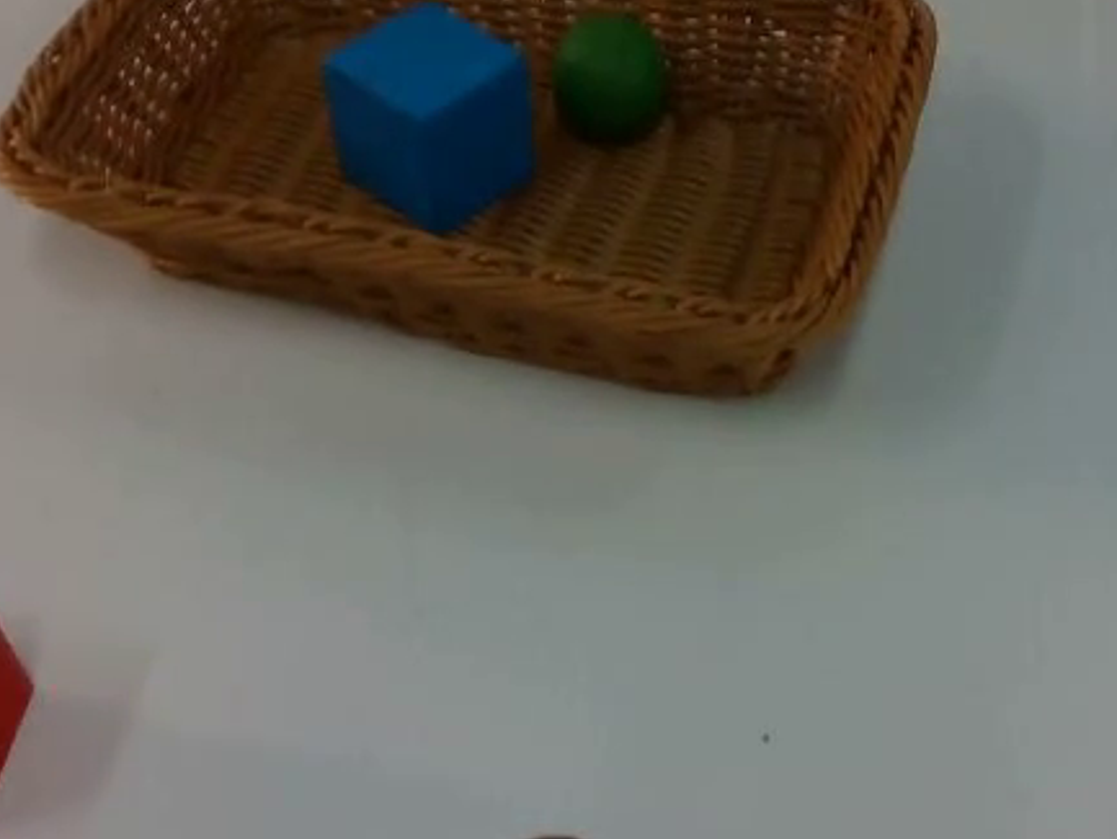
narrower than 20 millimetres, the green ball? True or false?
False.

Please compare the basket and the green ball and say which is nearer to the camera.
basket

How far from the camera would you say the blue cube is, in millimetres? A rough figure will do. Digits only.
523

